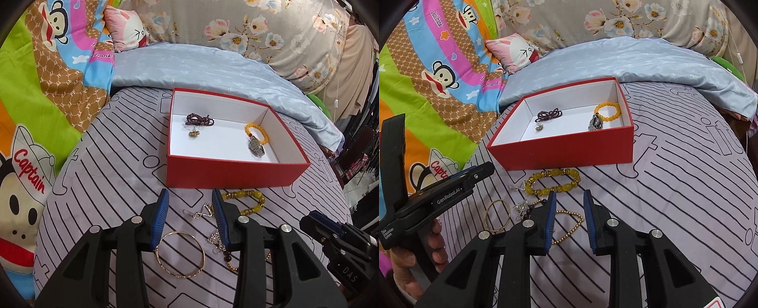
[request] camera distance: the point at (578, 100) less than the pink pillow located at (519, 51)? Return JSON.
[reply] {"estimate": true}
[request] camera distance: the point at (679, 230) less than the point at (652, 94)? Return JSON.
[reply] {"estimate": true}
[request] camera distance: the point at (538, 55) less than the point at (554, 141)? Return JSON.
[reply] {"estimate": false}
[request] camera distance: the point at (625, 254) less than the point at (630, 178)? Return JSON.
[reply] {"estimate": true}
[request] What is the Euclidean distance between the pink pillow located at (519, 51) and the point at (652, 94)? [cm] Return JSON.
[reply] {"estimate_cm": 94.2}
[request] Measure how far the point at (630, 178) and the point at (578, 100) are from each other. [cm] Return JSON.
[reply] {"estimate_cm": 22.4}
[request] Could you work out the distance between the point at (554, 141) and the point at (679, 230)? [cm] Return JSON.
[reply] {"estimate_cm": 19.3}
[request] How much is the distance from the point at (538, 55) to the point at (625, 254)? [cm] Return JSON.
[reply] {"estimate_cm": 130.8}
